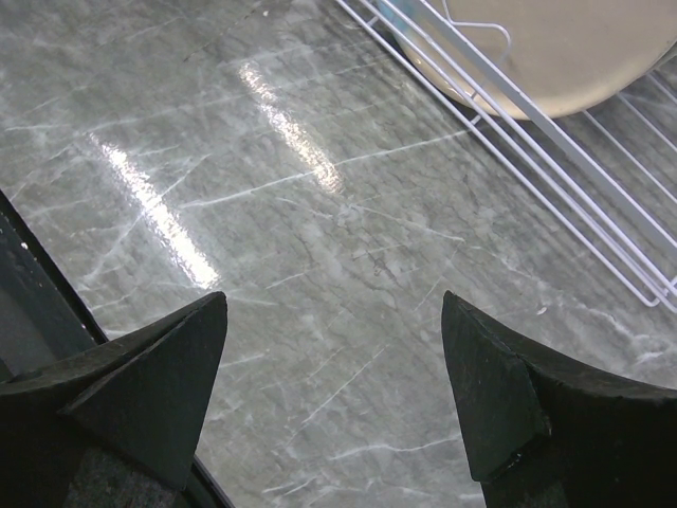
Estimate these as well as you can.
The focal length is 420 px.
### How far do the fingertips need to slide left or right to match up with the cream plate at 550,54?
Should be 0.125 m right.

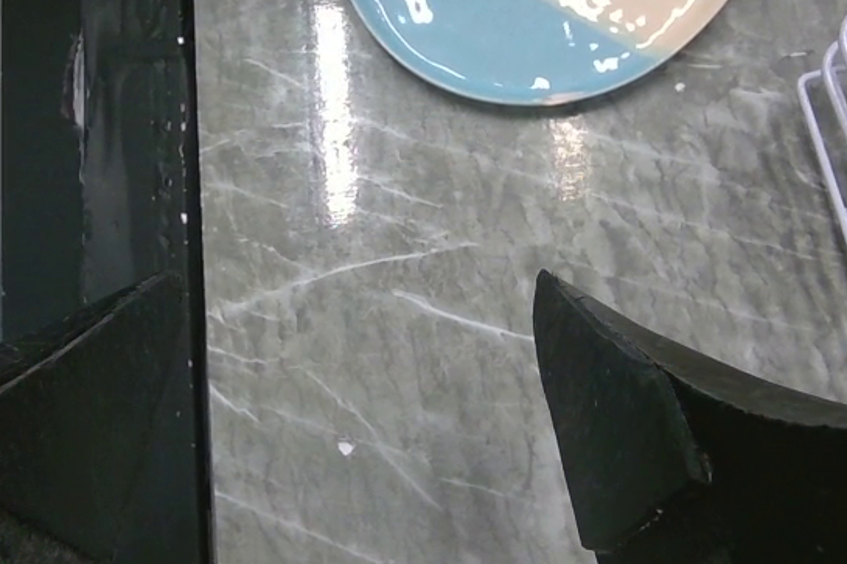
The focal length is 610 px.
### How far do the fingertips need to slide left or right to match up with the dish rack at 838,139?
Should be 0.222 m right.

